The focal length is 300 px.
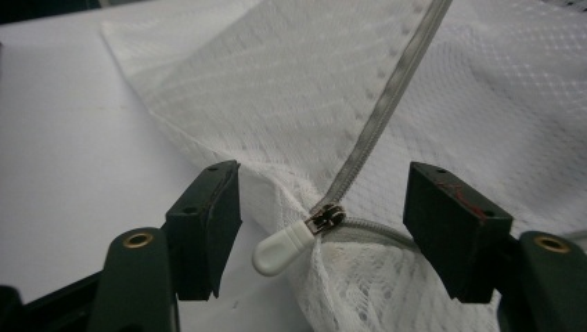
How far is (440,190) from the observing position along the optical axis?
0.246 feet

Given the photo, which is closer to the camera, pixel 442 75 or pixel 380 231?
pixel 380 231

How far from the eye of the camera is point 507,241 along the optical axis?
6.2 cm

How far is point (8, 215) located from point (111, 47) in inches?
6.41

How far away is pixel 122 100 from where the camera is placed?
0.20m

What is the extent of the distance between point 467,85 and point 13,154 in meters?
0.30

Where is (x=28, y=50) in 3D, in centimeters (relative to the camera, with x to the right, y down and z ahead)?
(-21.8, -9.5, 24.6)

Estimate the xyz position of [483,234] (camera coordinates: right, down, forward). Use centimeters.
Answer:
(4.0, 1.4, 6.2)

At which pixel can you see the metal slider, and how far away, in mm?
(326,219), 80 mm

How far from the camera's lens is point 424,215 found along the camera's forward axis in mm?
84

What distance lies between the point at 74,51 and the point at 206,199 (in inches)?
10.18

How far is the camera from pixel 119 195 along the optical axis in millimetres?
151

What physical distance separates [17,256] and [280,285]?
114 mm

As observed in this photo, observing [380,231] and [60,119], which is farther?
[60,119]

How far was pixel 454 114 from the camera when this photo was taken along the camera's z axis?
0.20 metres

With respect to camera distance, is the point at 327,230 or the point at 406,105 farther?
the point at 406,105

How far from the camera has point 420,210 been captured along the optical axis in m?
0.09

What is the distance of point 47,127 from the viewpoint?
18.3 centimetres
